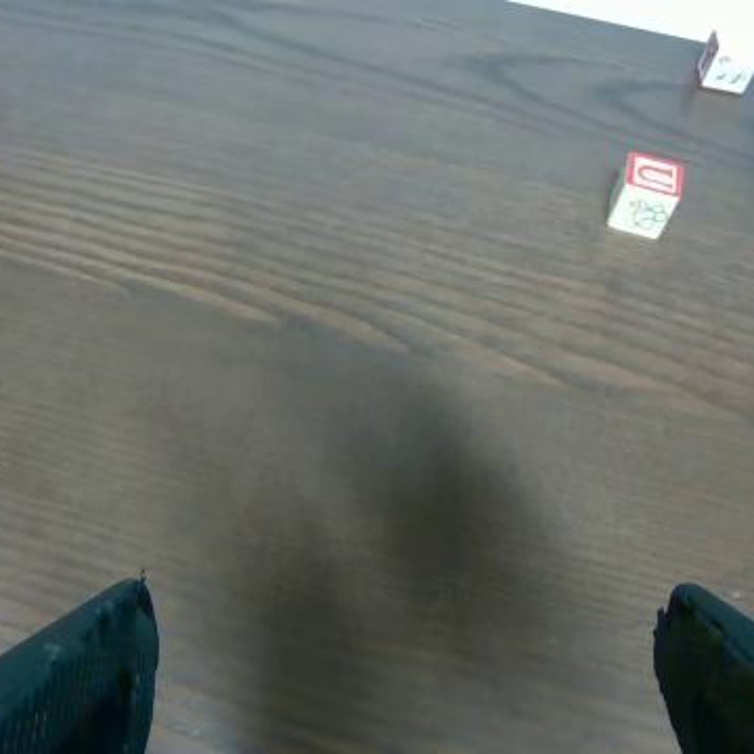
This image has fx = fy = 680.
Question: If the camera image were mistakenly flipped horizontally, would the small cream wooden block located at <648, 187> appear to the left or right of the gripper?
Answer: left

Question: Which way should the small cream wooden block located at <648, 187> slide to get farther from the centre of the photo, left or right?
Answer: right

